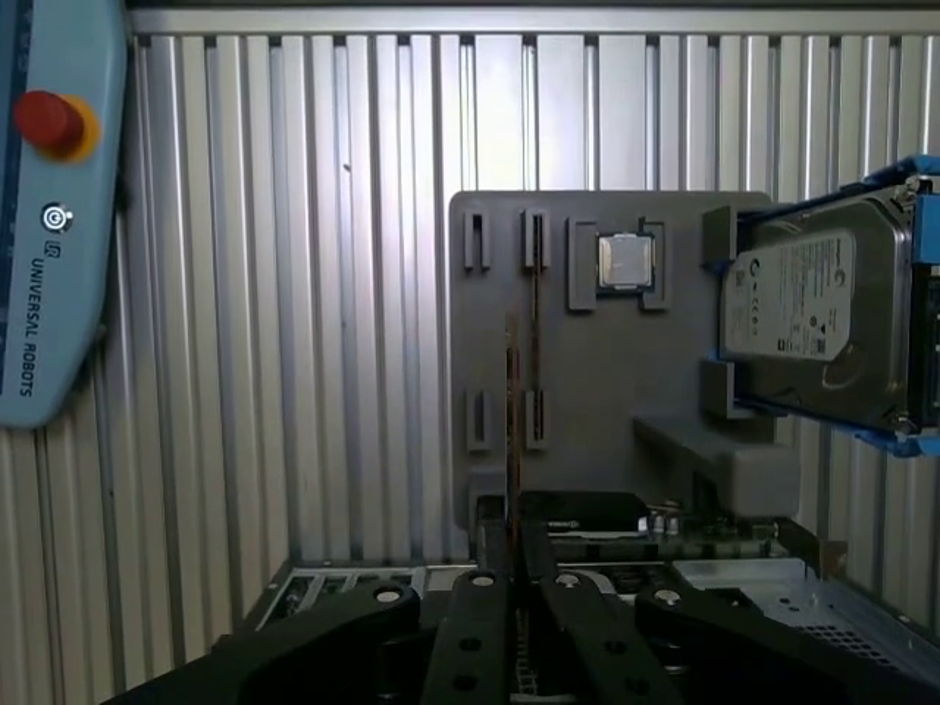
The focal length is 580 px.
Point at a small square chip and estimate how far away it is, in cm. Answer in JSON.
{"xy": [624, 263], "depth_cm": 35.5}
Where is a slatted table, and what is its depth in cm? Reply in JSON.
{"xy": [266, 442], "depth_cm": 37.4}
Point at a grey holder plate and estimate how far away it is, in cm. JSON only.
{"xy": [588, 382], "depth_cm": 37.1}
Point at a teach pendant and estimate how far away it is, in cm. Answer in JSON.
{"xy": [52, 221], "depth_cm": 32.2}
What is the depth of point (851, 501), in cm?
39.1
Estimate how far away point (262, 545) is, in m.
0.378
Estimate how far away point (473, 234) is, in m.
0.354
